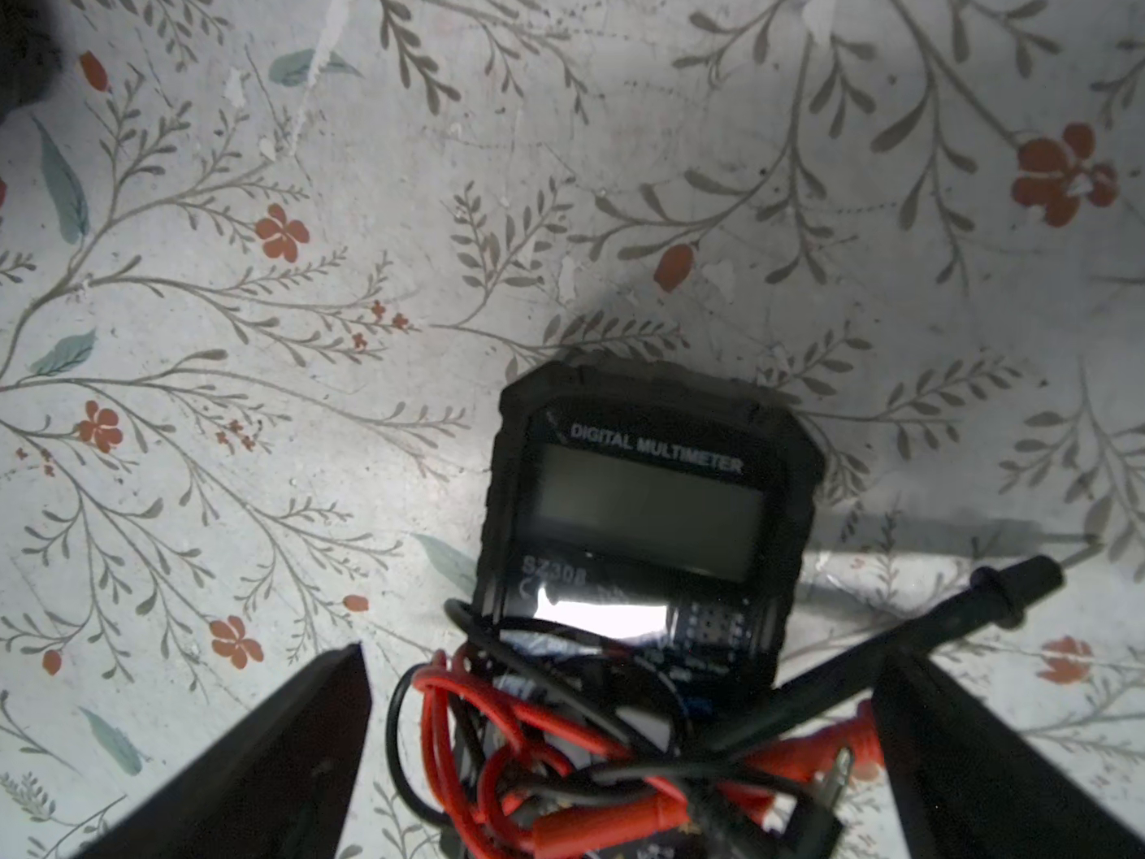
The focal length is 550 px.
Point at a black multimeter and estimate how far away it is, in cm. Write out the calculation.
Position in the image: (658, 471)
Endpoints: (487, 495), (799, 571)
Size in pixels = √((799 - 487)² + (571 - 495)²) = 321 px
Physical size ≈ 6.8 cm
Depth = focal length · physical size / size in pixels = 550 · 6.8 / 321 = 11.7 cm
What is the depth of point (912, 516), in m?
0.136
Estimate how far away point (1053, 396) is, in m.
0.126
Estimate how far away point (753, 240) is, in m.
0.130
